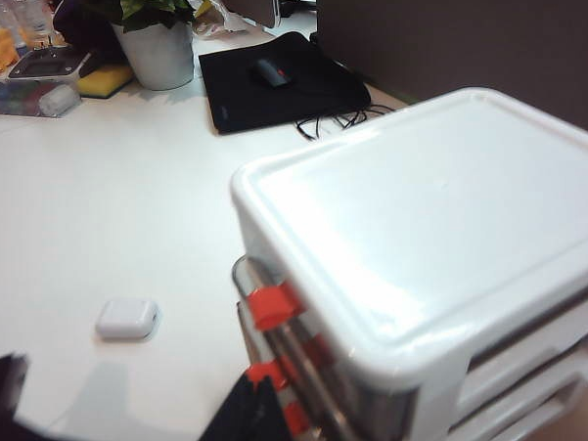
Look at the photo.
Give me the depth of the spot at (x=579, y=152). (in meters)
approximately 0.208 m
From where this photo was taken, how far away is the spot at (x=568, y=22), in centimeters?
approximately 49.3 cm
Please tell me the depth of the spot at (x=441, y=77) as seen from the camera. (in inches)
approximately 27.2 in
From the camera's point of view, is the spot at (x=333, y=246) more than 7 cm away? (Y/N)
Y
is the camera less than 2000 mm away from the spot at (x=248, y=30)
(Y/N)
Y
